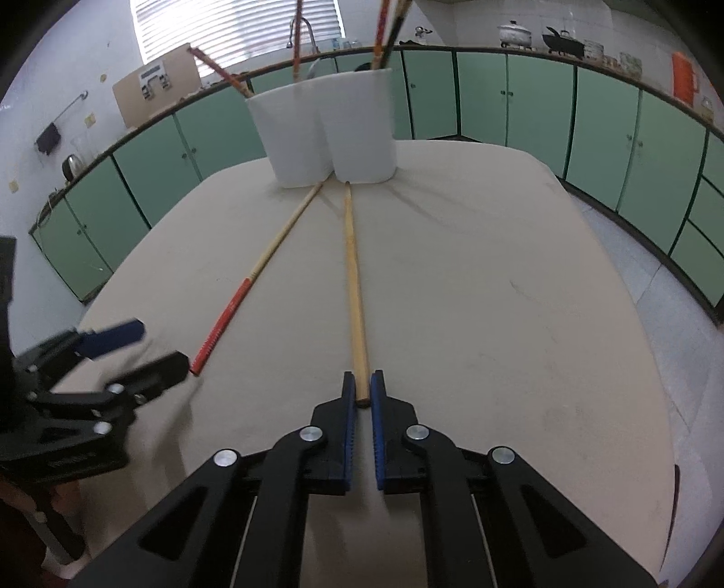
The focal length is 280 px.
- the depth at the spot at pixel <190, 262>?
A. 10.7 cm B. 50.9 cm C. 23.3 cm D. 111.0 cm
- C
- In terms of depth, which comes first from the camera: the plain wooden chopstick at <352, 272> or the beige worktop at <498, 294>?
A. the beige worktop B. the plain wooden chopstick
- A
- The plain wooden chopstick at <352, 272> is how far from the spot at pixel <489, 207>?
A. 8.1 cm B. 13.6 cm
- B
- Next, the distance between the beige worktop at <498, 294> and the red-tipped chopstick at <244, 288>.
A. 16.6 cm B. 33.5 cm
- A
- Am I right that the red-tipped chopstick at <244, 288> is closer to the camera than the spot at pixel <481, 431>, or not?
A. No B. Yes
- A
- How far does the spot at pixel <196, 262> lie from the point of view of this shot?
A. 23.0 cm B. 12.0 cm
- A
